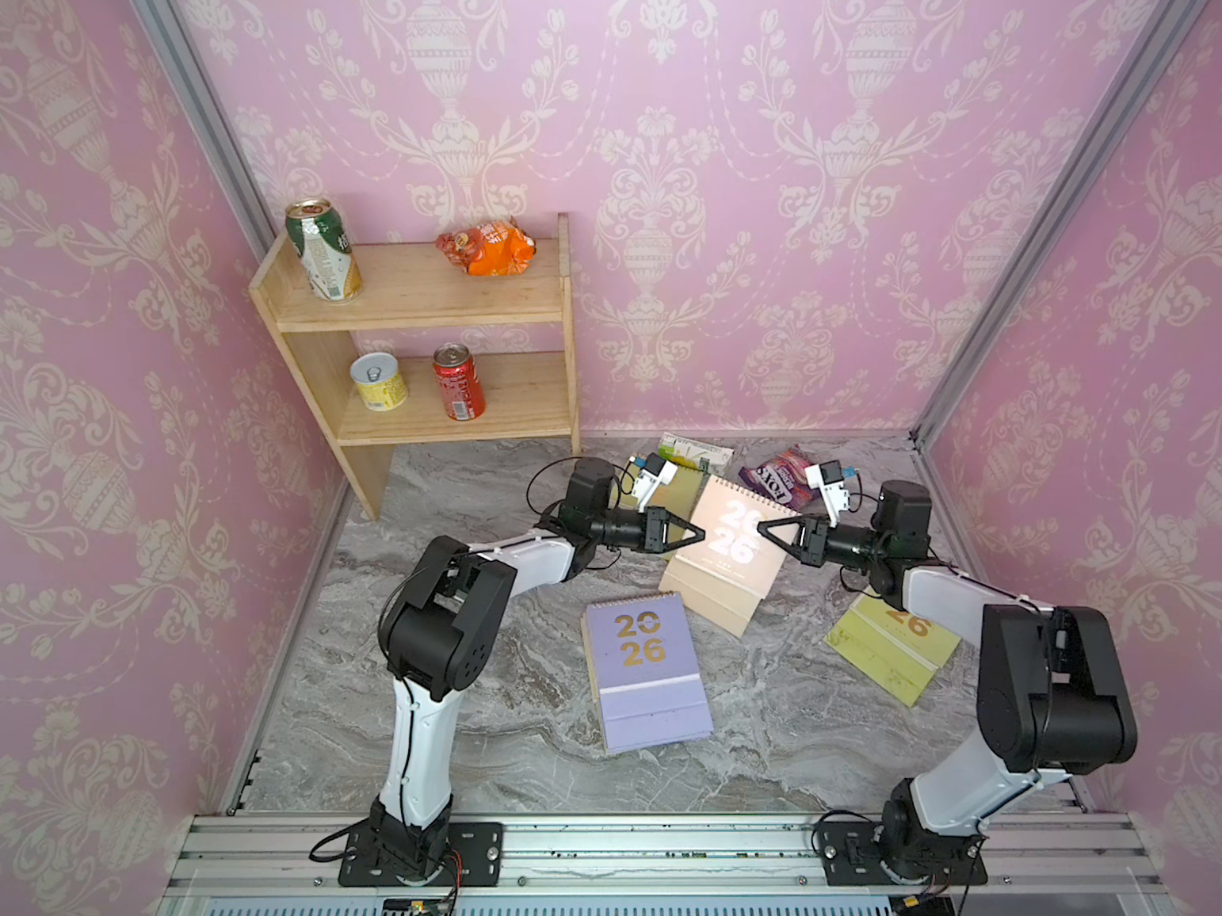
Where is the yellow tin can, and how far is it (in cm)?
(378, 377), 93.8 cm
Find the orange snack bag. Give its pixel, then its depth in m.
(504, 248), 0.779 m
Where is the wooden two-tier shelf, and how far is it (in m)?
(402, 288), 0.821 m
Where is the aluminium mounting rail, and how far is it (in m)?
(632, 882), 0.741 m
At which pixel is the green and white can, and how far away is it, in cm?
(316, 230), 71.1 cm
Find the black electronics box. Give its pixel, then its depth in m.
(395, 913), 0.746 m
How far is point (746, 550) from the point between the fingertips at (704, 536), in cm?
6.4
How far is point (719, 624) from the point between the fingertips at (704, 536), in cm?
14.6
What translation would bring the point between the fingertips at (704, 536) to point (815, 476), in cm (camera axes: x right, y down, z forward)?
14.5, -8.9, -5.8
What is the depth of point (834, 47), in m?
0.741
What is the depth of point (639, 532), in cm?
84.3
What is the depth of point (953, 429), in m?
1.177
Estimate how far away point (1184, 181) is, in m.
0.709
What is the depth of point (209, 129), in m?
0.786
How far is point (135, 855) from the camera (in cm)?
69.3
